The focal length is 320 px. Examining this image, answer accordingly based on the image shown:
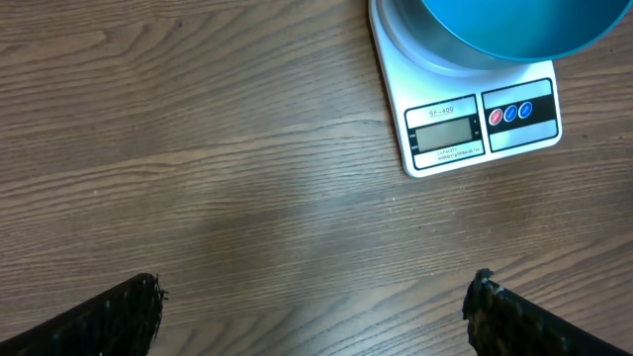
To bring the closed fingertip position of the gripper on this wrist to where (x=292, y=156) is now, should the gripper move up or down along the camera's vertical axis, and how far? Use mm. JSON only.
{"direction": "up", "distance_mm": 54}

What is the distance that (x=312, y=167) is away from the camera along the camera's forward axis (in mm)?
300

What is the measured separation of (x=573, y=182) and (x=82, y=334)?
0.39 meters

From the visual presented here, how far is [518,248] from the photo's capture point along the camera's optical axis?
0.31 metres

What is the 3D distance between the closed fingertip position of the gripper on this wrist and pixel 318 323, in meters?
0.23

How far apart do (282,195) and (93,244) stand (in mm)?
176

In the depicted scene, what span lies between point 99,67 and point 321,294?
11.52 inches

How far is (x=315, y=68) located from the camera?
302 mm

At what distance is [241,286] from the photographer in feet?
0.96

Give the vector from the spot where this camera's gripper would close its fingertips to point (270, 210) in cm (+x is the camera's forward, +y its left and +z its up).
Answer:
(20.2, 4.3, 0.5)

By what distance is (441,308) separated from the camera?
0.30 metres

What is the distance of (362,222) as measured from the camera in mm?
302

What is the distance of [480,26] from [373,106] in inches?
4.41

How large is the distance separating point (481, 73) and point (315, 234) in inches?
8.16

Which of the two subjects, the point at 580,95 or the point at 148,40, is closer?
the point at 148,40

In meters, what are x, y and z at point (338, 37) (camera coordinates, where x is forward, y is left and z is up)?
(0.304, -0.020, 0.134)

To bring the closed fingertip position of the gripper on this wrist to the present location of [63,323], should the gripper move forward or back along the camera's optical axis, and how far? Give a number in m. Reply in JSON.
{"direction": "back", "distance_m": 0.032}

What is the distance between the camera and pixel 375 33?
0.29 meters

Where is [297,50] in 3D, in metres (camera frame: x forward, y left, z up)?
(0.302, 0.019, 0.120)

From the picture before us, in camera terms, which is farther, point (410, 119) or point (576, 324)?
point (576, 324)

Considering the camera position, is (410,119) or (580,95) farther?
(580,95)

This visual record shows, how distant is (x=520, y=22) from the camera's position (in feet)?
0.90

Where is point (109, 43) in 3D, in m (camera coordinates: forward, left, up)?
(0.293, 0.192, 0.125)

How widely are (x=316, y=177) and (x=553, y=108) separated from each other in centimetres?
22.9

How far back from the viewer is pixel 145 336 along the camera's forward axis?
3.47 inches
